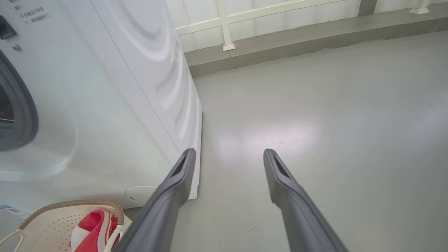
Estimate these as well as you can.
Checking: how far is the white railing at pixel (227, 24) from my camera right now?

approx. 895 mm

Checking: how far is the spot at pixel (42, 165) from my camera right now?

approx. 340 mm

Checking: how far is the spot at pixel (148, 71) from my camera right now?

approx. 301 mm

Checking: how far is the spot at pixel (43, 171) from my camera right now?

approx. 345 mm

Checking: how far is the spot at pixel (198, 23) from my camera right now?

approx. 894 mm

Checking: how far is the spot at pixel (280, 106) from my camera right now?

approx. 662 mm

